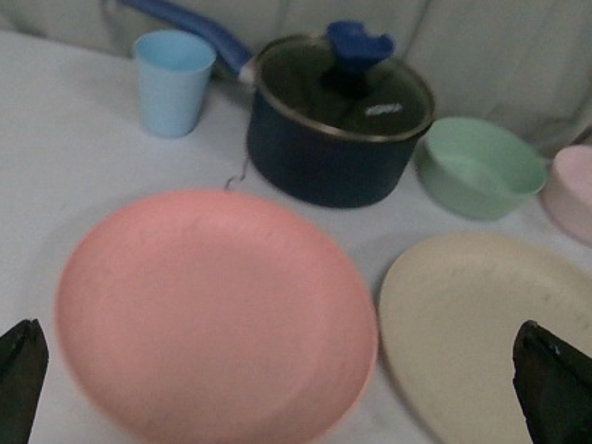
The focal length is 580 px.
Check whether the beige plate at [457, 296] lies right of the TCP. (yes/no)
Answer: yes
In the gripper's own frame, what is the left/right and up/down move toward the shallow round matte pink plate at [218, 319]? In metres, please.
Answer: left: 0.007 metres, down: 0.218 metres
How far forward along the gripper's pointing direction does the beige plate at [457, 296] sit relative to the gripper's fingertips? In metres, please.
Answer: about 0.292 metres
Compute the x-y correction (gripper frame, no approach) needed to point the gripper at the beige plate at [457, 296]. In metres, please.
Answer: right: 0.190 metres, down: 0.231 metres
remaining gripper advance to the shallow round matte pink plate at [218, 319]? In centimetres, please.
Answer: about 25.0 centimetres
